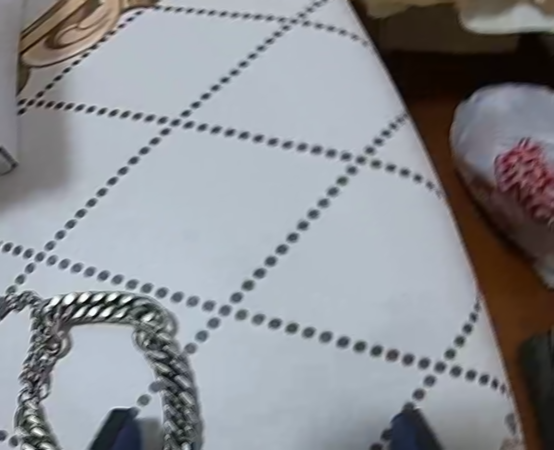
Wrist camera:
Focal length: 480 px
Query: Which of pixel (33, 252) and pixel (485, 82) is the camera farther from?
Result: pixel (485, 82)
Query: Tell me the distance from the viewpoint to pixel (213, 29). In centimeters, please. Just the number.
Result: 17.6
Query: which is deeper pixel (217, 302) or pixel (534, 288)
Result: pixel (534, 288)
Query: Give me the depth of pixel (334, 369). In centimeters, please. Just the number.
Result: 12.4
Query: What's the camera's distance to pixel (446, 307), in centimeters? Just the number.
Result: 13.1
